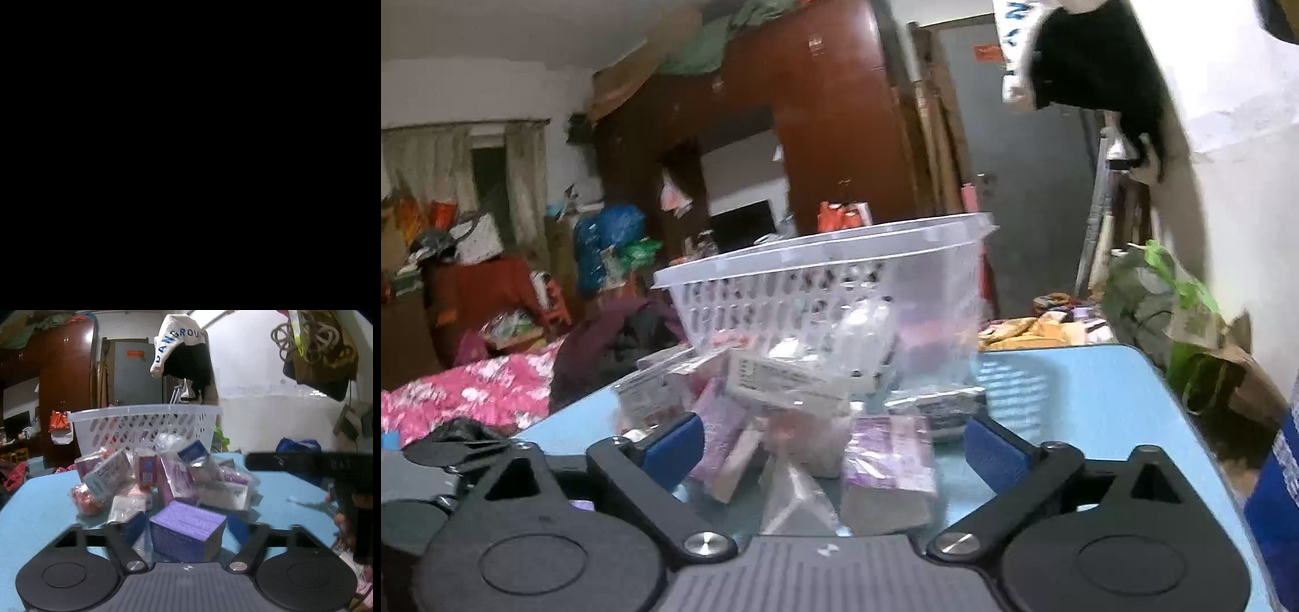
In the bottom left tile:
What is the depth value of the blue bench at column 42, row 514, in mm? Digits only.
185

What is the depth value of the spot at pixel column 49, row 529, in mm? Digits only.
161

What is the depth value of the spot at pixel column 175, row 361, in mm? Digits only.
1068

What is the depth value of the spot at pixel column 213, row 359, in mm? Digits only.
1158

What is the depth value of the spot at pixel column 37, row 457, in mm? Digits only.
1712

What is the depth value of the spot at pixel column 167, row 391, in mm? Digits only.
2547

